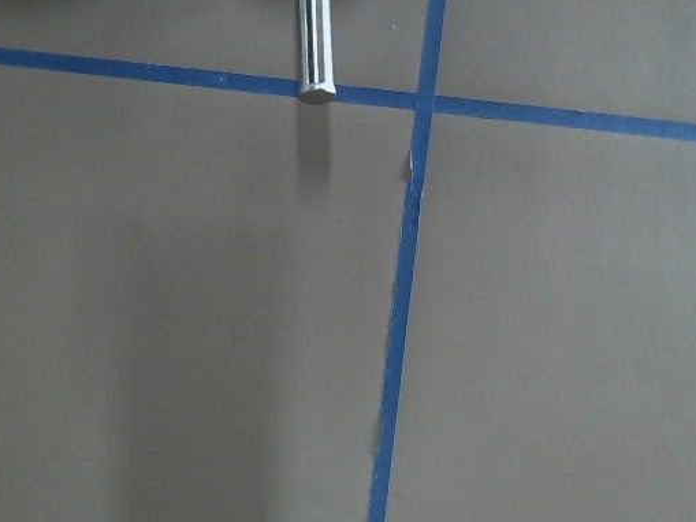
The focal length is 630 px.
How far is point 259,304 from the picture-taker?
35.8 centimetres

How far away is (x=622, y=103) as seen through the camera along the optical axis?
36.1 centimetres

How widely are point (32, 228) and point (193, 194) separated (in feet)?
0.311

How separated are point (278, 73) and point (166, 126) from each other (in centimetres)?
7.1

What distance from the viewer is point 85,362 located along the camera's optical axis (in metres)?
0.358

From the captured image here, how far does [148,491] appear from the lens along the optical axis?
0.356 meters

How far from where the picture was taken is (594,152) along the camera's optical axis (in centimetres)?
36.0

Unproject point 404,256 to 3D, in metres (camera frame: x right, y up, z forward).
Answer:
(0.032, 0.003, 0.359)

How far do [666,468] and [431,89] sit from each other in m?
0.250

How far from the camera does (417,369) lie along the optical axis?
0.358 m

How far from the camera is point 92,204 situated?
35.9 cm

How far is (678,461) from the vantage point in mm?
357

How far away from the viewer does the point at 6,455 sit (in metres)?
0.356

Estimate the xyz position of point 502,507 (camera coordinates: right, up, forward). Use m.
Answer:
(0.086, -0.138, 0.356)

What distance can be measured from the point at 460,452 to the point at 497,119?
190 mm

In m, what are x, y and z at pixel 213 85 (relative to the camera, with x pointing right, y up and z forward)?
(-0.077, 0.101, 0.360)

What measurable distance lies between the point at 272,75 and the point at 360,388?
7.29 inches

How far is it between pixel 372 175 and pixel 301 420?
0.474ft
